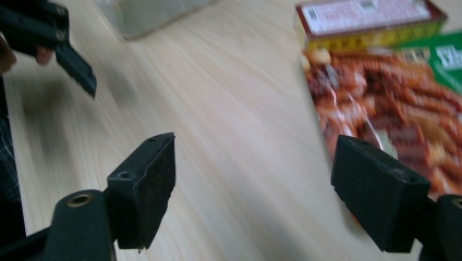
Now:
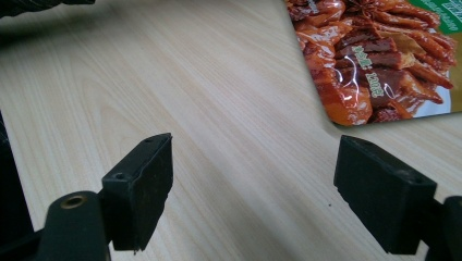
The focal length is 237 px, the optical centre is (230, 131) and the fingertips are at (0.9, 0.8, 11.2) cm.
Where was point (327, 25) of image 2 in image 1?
[348, 102]
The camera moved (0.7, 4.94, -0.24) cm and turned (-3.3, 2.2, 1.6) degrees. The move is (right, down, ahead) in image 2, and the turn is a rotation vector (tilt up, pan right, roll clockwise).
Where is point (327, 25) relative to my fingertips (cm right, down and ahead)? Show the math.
Same point in image 1: (348, 102)
Lens distortion: small
With the camera's turn undone = (348, 102) rotated by (3.3, -2.2, -1.6) degrees = (337, 86)
Disparity in y = 86 - 25 = 61 px
Pixels from centre = 86 - 131 = -45 px
Depth = (focal length * move down - pixels from centre * move ahead) / disparity = (237 * 4.94 - (-45) * (-0.24)) / 61 = (1170.78 - 10.8) / 61 = 1159.98 / 61 = 19.0 cm
Right of the camera ~ 7.9 cm
Down from the camera ~ -8.6 cm
Offset = (right, down, depth) - fingertips = (7.9, -8.6, 19.0) - (0.9, 0.8, 11.2) = (7.0, -9.4, 7.8) cm
Is that point where the fingertips would close? no
